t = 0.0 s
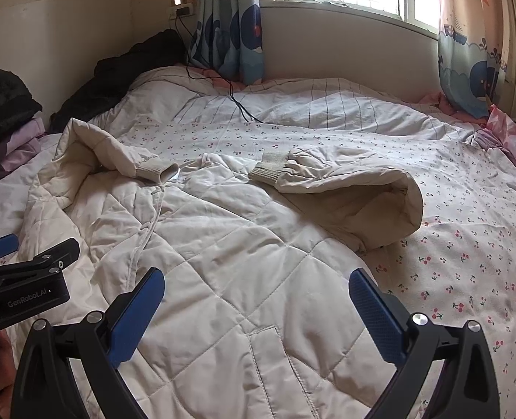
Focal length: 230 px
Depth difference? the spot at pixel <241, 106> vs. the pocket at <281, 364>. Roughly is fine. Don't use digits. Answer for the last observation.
Fifty-two centimetres.

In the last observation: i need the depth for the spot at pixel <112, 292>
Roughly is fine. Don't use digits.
Nineteen centimetres.

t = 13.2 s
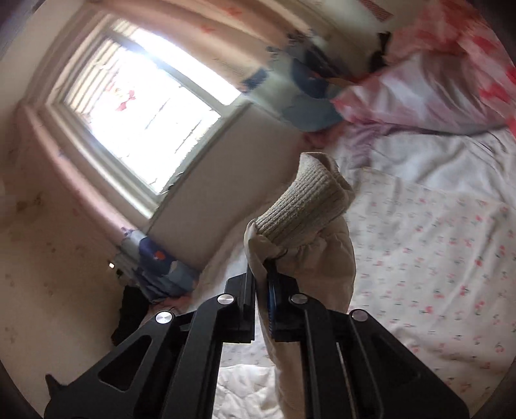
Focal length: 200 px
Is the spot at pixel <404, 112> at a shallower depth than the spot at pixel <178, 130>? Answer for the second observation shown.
Yes.

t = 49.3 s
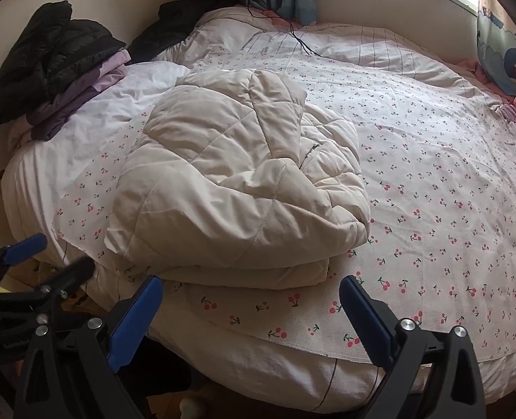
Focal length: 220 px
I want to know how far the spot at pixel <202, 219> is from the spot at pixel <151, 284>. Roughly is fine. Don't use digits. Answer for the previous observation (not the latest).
Fifty-two centimetres.

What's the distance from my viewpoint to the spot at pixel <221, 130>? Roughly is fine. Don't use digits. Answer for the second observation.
Ninety-one centimetres.

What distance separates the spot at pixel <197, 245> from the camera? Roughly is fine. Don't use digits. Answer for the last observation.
Seventeen centimetres.

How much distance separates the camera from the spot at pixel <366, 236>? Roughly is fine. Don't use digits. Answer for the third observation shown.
Twenty-one centimetres.

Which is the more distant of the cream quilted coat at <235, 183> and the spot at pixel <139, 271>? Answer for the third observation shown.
The spot at pixel <139, 271>.

